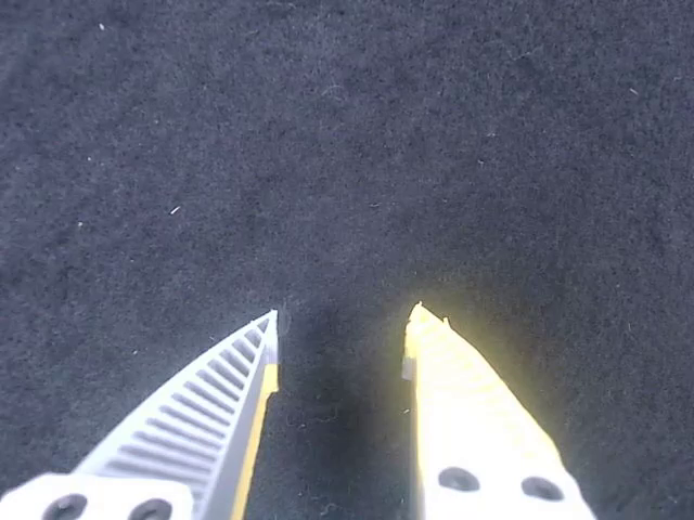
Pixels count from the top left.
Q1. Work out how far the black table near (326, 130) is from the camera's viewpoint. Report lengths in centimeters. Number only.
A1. 15.2

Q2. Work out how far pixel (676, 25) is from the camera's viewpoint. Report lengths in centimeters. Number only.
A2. 17.6

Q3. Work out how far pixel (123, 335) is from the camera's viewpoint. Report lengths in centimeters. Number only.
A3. 14.3

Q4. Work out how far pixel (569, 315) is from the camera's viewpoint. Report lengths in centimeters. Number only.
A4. 17.2

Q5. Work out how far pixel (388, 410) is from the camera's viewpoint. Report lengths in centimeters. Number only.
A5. 16.0

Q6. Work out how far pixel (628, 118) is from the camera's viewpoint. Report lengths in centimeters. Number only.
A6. 17.3

